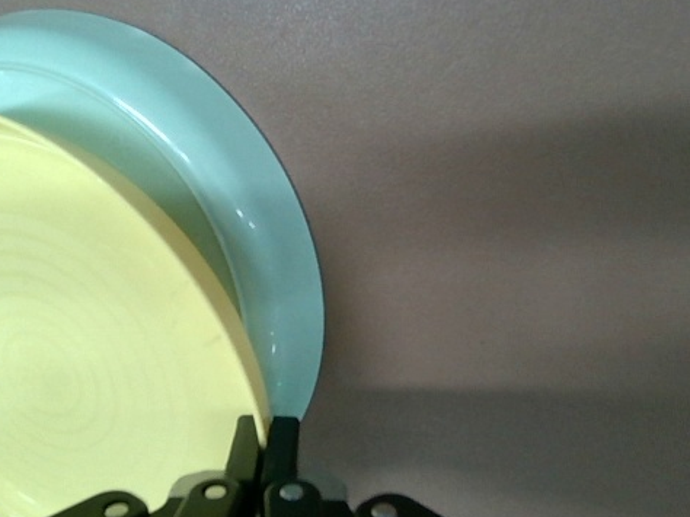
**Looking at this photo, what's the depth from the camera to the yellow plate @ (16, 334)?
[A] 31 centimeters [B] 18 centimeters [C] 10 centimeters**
B

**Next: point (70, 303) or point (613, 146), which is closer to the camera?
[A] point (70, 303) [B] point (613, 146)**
B

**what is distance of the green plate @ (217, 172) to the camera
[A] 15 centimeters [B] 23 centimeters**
A

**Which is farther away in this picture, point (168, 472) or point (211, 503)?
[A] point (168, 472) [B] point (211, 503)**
A

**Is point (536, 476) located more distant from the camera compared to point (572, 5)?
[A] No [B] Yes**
B

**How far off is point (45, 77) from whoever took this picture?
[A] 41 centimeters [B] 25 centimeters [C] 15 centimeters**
C

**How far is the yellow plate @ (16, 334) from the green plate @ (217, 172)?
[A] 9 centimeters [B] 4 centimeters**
A

